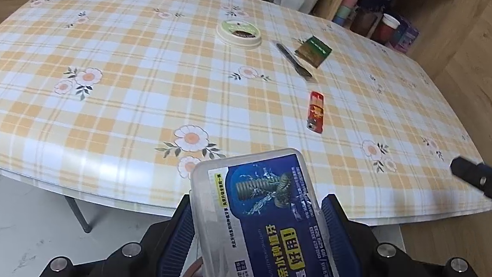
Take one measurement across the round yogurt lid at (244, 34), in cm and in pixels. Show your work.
True span ≈ 8.2 cm
Edge pixels: (217, 28), (261, 38)
Apparent span = √((261 - 217)² + (38 - 28)²) = 45 px
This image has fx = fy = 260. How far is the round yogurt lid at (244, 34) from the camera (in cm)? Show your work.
Distance from the camera = focal length × true span / apparent span = 260 × 8.2 / 45 = 47.4 cm
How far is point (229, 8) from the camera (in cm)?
56.6
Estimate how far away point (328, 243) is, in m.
0.101
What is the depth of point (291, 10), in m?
0.686
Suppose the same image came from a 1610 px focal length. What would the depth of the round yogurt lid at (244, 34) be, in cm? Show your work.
Distance from the camera = focal length × true span / apparent span = 1610 × 8.2 / 45 = 293.4 cm
